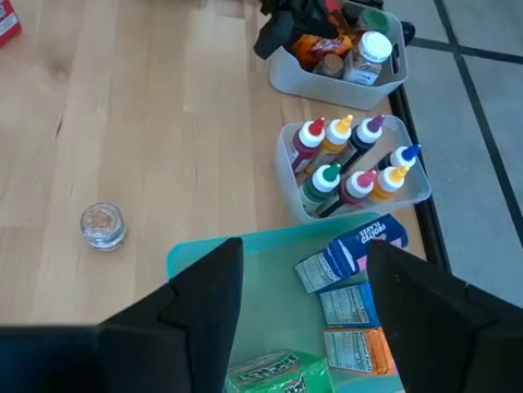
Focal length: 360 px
Prompt: If this photo were printed on thin paper and viewed from the front, which side would the orange packet at pixel [359, 354] be on, left or right?
Response: Right

Prompt: Suppose the arm on whichever side of the frame is closer handles the orange packet at pixel [359, 354]. Is that the right-side arm?
Response: Yes

